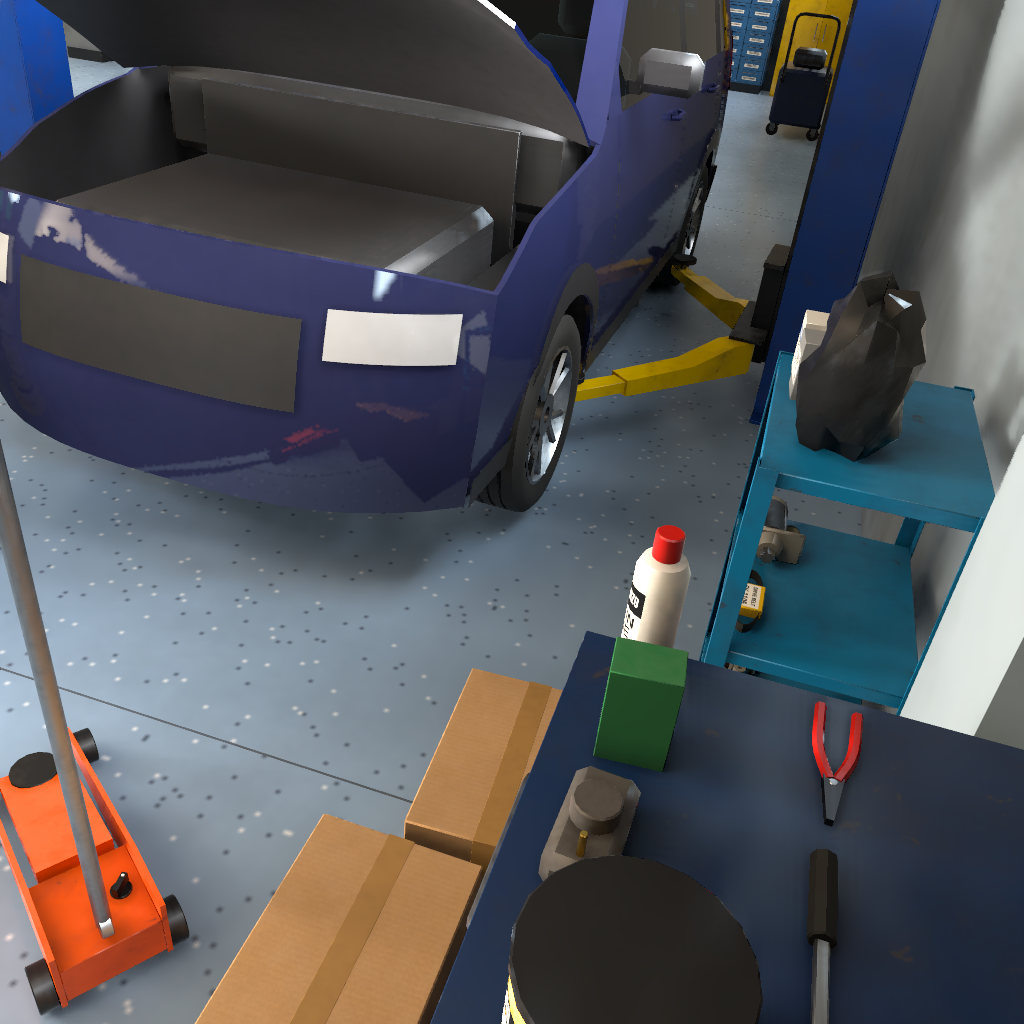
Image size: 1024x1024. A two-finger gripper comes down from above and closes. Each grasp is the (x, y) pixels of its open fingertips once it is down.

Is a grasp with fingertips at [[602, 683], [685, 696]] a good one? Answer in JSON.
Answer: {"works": true}

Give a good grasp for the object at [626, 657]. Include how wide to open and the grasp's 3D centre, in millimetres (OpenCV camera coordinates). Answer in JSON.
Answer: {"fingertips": [[602, 678], [684, 698]], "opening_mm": 90, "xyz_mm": [142, 191, 1022]}

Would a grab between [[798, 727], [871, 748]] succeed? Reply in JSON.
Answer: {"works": true}

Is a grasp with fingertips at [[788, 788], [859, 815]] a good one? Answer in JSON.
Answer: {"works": false, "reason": "off_balance"}

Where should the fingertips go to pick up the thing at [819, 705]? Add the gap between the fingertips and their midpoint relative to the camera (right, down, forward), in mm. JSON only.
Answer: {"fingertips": [[794, 740], [870, 776]], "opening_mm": 89, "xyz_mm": [370, 285, 1092]}

